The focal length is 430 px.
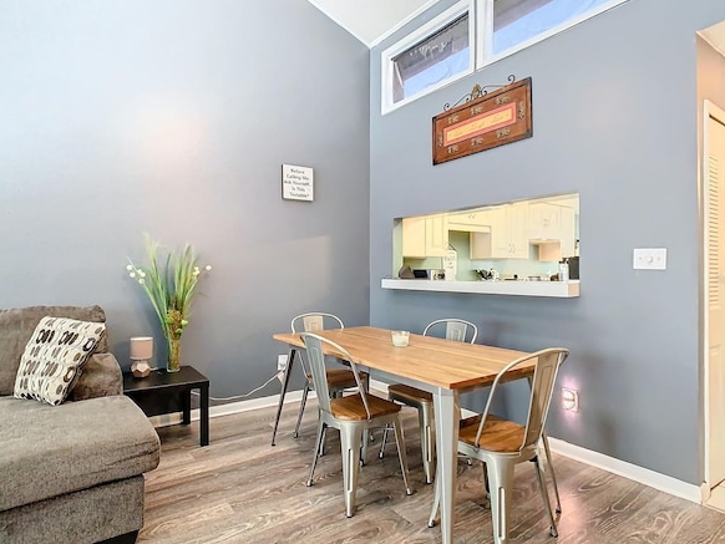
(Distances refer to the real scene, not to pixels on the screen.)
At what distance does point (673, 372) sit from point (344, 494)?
181 cm

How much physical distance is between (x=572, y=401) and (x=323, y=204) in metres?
2.66

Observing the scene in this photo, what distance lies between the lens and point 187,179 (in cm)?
344

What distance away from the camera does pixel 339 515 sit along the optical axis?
6.69 feet

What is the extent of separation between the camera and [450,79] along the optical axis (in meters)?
3.52

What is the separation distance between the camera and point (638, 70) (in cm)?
237

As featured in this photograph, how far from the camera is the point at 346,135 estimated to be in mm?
4281

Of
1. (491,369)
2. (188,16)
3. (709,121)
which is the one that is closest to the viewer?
(491,369)

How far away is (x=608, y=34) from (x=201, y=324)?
340cm

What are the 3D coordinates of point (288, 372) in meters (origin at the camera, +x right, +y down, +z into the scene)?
(-0.51, 0.70, 2.98)

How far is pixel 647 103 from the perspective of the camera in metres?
2.34

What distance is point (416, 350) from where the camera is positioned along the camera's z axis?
2.41 metres

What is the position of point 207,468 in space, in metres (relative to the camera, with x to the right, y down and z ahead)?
(-0.93, 1.18, 2.56)

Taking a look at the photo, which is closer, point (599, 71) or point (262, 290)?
point (599, 71)

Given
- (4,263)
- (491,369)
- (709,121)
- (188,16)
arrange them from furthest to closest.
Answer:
(188,16)
(4,263)
(709,121)
(491,369)

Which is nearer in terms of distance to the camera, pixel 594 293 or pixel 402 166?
pixel 594 293

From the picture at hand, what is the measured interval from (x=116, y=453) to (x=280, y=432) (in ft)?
4.82

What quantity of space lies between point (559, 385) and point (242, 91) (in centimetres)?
334

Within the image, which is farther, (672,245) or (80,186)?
(80,186)

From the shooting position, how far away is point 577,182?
2648mm

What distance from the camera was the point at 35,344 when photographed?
8.02 ft

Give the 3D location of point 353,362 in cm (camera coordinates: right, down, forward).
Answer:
(-5, 45, 211)

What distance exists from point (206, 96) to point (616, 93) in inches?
115
